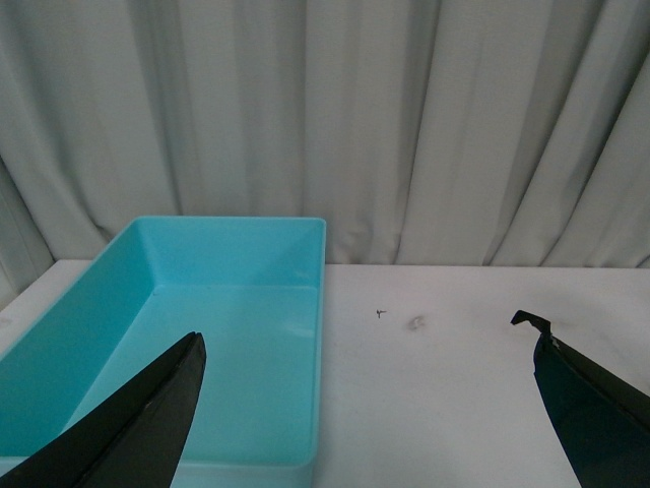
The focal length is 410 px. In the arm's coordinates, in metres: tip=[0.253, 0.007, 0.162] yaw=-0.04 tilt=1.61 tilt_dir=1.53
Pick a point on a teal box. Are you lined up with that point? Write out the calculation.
Teal box: pixel (249, 371)
Where the gripper would land if it went straight down: below the image
Error right in the image: about -0.081 m
Error up in the image: about 0.236 m
Image right, in the arm's axes = (cos(yaw), sin(yaw)) = (cos(-0.04), sin(-0.04)) = (0.999, -0.040)
Image up, in the arm's axes = (-sin(yaw), cos(yaw)) = (0.040, 0.999)
Move = error right * image right + error up * image up = -0.081 * (0.999, -0.040) + 0.236 * (0.040, 0.999) = (-0.071, 0.239) m
Goal = tip + move = (0.253, 0.007) + (-0.071, 0.239) = (0.182, 0.246) m
Distance to move = sqrt((-0.071)^2 + 0.239^2) = 0.249 m
Lined up (within 0.02 m)? 0.249 >= 0.02, so no
